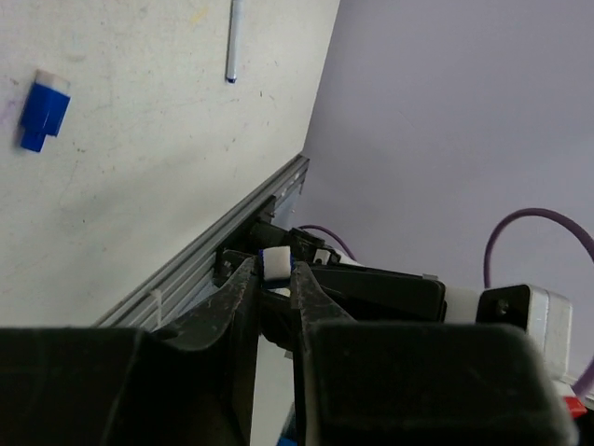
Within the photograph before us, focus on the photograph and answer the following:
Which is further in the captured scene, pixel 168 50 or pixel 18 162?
pixel 168 50

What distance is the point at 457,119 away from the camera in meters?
0.686

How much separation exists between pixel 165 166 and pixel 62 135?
11.2 centimetres

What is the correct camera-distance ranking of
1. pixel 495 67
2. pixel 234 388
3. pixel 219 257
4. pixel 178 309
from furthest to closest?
pixel 495 67
pixel 219 257
pixel 178 309
pixel 234 388

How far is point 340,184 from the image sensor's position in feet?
2.722

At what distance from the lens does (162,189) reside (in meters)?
0.325

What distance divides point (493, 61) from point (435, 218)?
0.316 meters

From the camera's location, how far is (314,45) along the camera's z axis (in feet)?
1.889

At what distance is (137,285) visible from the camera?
0.346 meters

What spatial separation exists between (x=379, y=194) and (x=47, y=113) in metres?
0.700

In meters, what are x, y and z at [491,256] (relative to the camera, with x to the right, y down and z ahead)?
(0.415, 0.071, 0.781)

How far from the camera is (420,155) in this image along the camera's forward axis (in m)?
0.740

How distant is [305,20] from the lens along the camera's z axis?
497mm

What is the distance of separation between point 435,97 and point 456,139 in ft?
0.294

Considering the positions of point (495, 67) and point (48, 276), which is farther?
point (495, 67)

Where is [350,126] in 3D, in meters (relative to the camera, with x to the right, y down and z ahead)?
(0.109, -0.199, 0.758)

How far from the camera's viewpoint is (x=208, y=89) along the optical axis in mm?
335

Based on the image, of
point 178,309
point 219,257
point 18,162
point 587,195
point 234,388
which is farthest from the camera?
point 587,195

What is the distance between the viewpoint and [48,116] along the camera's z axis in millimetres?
180

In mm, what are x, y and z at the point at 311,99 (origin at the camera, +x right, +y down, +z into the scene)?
(27, -228, 677)

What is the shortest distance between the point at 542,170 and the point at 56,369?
0.807 m

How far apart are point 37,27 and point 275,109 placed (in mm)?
364

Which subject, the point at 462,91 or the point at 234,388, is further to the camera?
the point at 462,91
